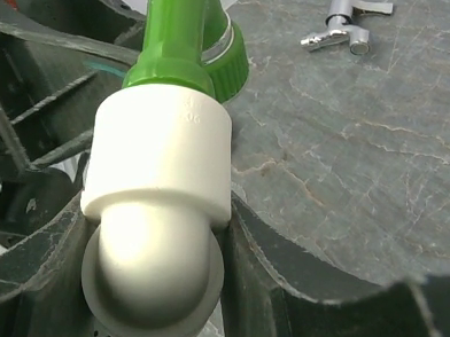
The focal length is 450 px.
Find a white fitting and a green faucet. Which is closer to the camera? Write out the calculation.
White fitting: pixel (158, 179), depth ≈ 10.0 cm
Green faucet: pixel (194, 49), depth ≈ 13.0 cm
Comparison: 10.0 < 13.0
Closer: white fitting
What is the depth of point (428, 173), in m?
0.37
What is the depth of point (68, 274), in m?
0.09
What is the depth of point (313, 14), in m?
0.55
